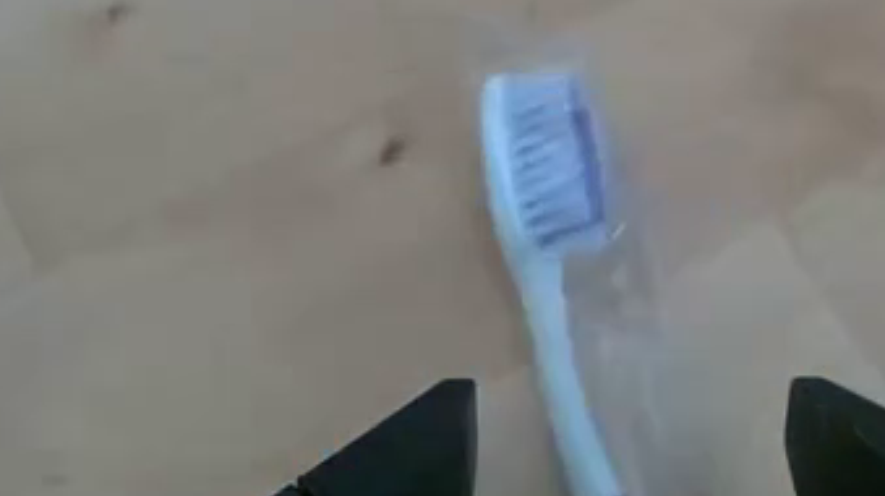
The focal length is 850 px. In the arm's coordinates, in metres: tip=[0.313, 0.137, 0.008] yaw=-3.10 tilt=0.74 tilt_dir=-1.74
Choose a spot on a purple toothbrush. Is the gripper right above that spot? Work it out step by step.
Purple toothbrush: at (557, 278)
Going straight down, the gripper lands at: (605, 423)
Offset right in the image ~ -0.007 m
Offset up in the image ~ 0.021 m
Image right, in the arm's axes = (cos(yaw), sin(yaw)) = (cos(-3.10), sin(-3.10)) = (-0.999, -0.042)
Image up, in the arm's axes = (-sin(yaw), cos(yaw)) = (0.042, -0.999)
Move = offset right * image right + offset up * image up = -0.007 * (-0.999, -0.042) + 0.021 * (0.042, -0.999) = (0.008, -0.021) m
New position = tip + move = (0.313, 0.137) + (0.008, -0.021) = (0.321, 0.116) m
Distance to move = sqrt(0.008**2 + (-0.021)**2) = 0.022 m
Lined up (within 0.02 m)? 0.022 >= 0.02, so no
